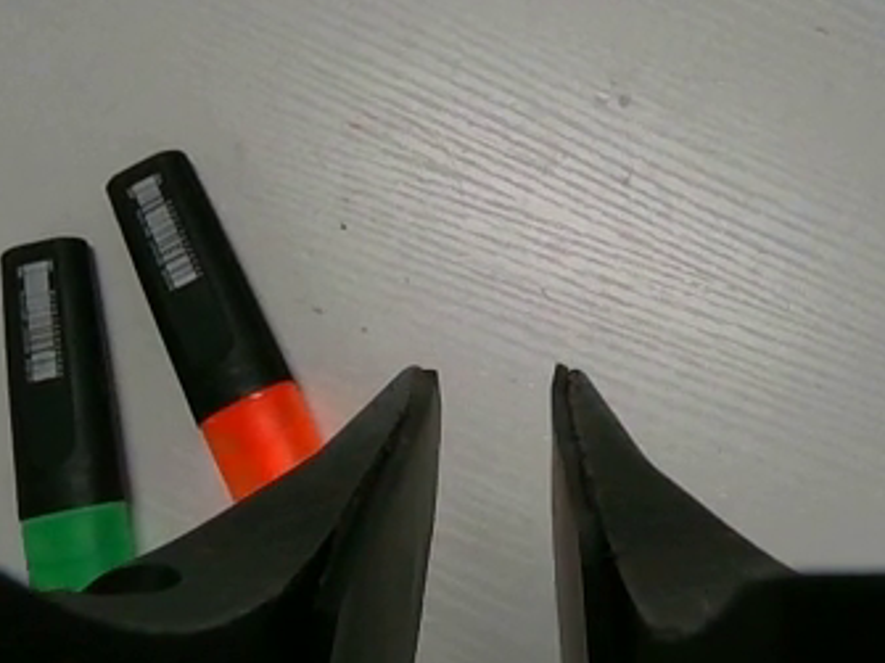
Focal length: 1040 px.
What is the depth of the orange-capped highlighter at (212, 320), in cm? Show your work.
True size ~ 2.6 cm
Opposite edges: (165, 343), (256, 300)
Apparent size = sqrt((256 - 165)**2 + (343 - 300)**2) = 101 px
Depth = focal length * true size / apparent size = 1040 * 2.6 / 101 = 26.8 cm
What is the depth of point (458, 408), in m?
0.275
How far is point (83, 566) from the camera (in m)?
0.258
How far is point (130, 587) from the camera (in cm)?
7.4
